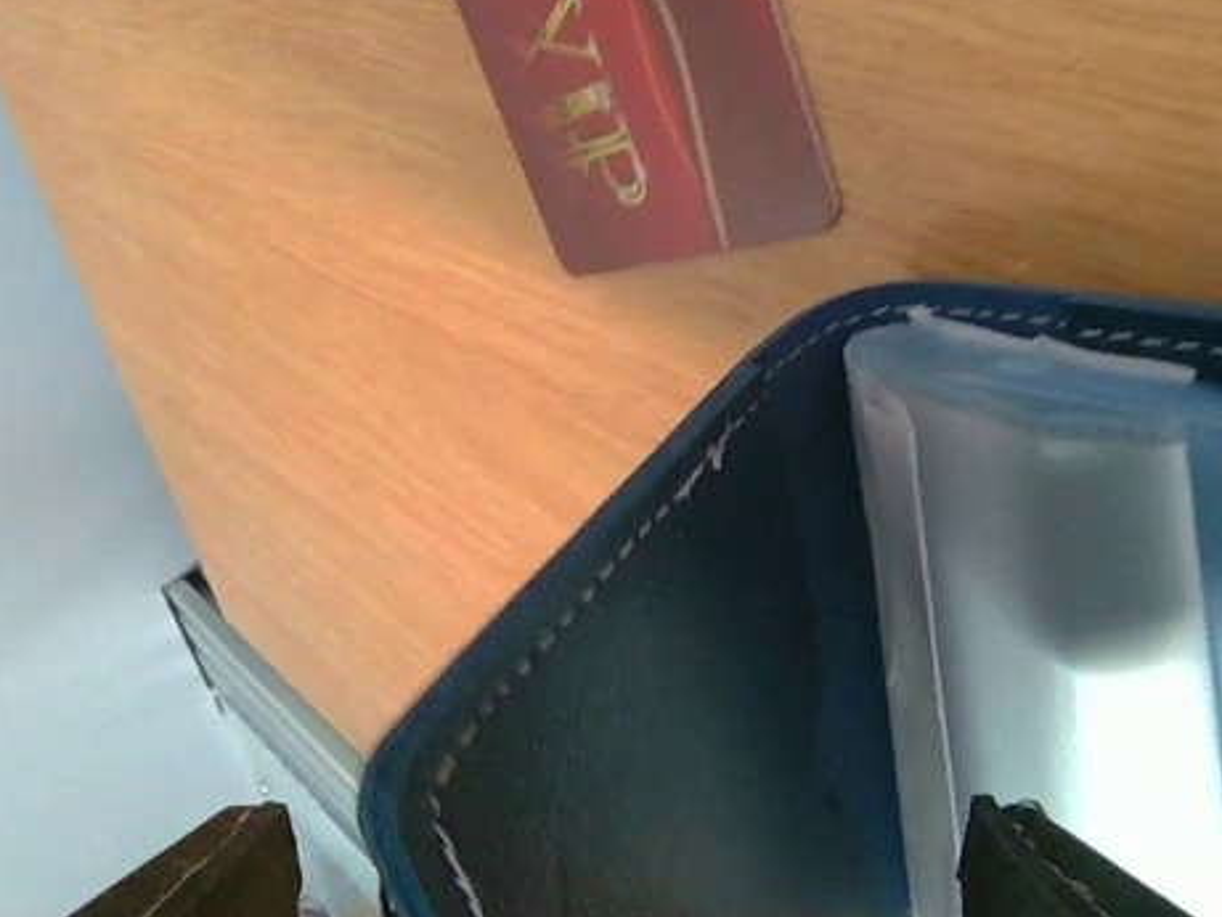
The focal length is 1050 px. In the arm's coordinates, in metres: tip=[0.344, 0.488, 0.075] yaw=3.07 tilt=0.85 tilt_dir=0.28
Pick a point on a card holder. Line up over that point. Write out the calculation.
Card holder: pixel (634, 820)
Where the gripper would land: (643, 846)
Error right in the picture ≈ -0.004 m
Error up in the picture ≈ -0.003 m
Picture right, in the arm's axes = (cos(yaw), sin(yaw)) = (cos(3.07), sin(3.07)) = (-0.997, 0.072)
Picture up, in the arm's axes = (-sin(yaw), cos(yaw)) = (-0.072, -0.997)
Move = error right × picture right + error up × picture up = -0.004 × (-0.997, 0.072) + (-0.003) × (-0.072, -0.997) = (0.004, 0.003) m
Target = tip + move = (0.344, 0.488) + (0.004, 0.003) = (0.348, 0.491) m
Distance to move = √(0.004² + 0.003²) = 0.005 m
Lined up already (within 0.02 m)? 0.005 < 0.02, so yes
